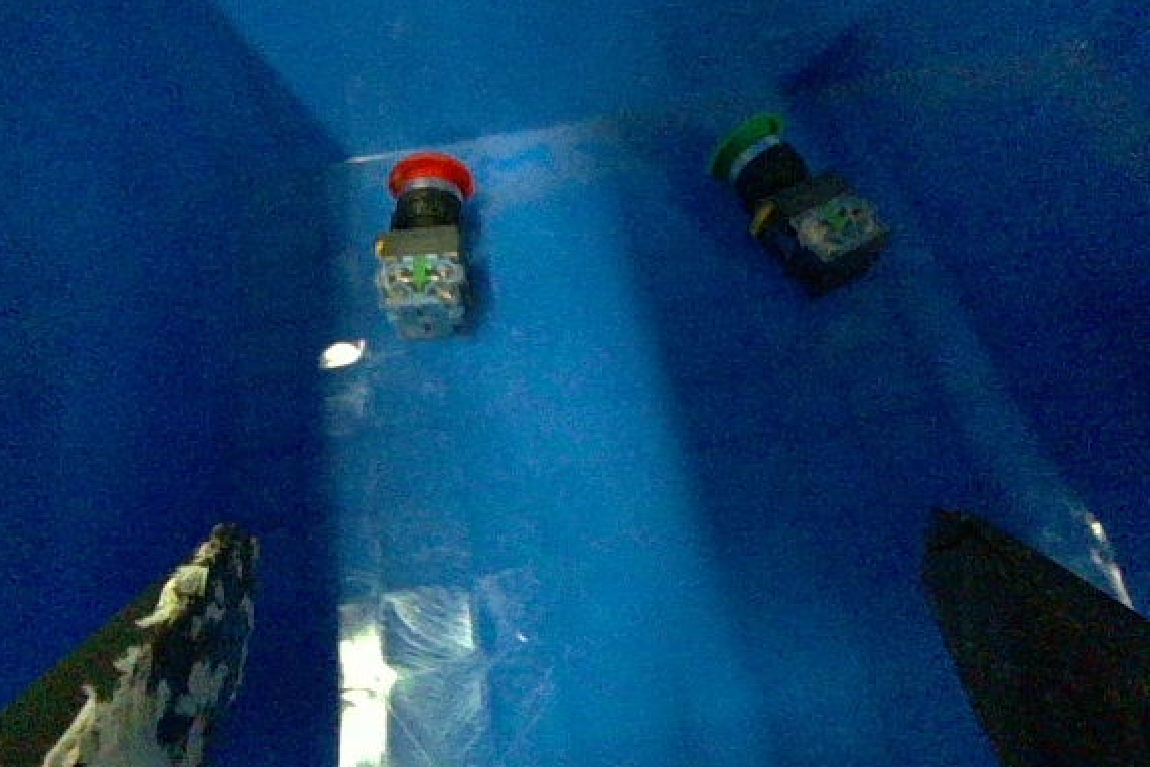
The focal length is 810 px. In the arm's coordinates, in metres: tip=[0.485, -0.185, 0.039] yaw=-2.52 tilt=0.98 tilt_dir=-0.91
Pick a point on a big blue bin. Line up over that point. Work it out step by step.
Big blue bin: pixel (526, 550)
Where the gripper would land: (592, 670)
Error right in the image ~ -0.022 m
Error up in the image ~ 0.042 m
Image right, in the arm's axes = (cos(yaw), sin(yaw)) = (cos(-2.52), sin(-2.52)) = (-0.813, -0.582)
Image up, in the arm's axes = (-sin(yaw), cos(yaw)) = (0.582, -0.813)
Move = error right * image right + error up * image up = -0.022 * (-0.813, -0.582) + 0.042 * (0.582, -0.813) = (0.042, -0.021) m
Target = tip + move = (0.485, -0.185) + (0.042, -0.021) = (0.527, -0.206) m
Length of the move = sqrt(0.042**2 + (-0.021)**2) = 0.047 m
Lined up before the move (within 0.02 m)? 0.047 >= 0.02, so no
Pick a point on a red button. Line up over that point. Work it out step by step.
Red button: pixel (427, 244)
Where the gripper would land: (592, 670)
Error right in the image ~ -0.056 m
Error up in the image ~ 0.162 m
Image right, in the arm's axes = (cos(yaw), sin(yaw)) = (cos(-2.52), sin(-2.52)) = (-0.813, -0.582)
Image up, in the arm's axes = (-sin(yaw), cos(yaw)) = (0.582, -0.813)
Move = error right * image right + error up * image up = -0.056 * (-0.813, -0.582) + 0.162 * (0.582, -0.813) = (0.140, -0.099) m
Target = tip + move = (0.485, -0.185) + (0.140, -0.099) = (0.625, -0.284) m
Length of the move = sqrt(0.140**2 + (-0.099)**2) = 0.171 m
Lined up before the move (within 0.02 m)? 0.171 >= 0.02, so no
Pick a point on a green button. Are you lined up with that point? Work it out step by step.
Green button: pixel (798, 202)
Where the gripper would land: (592, 670)
Error right in the image ~ 0.095 m
Error up in the image ~ 0.179 m
Image right, in the arm's axes = (cos(yaw), sin(yaw)) = (cos(-2.52), sin(-2.52)) = (-0.813, -0.582)
Image up, in the arm's axes = (-sin(yaw), cos(yaw)) = (0.582, -0.813)
Move = error right * image right + error up * image up = 0.095 * (-0.813, -0.582) + 0.179 * (0.582, -0.813) = (0.027, -0.201) m
Target = tip + move = (0.485, -0.185) + (0.027, -0.201) = (0.512, -0.386) m
Length of the move = sqrt(0.027**2 + (-0.201)**2) = 0.203 m
Lined up (within 0.02 m)? 0.203 >= 0.02, so no
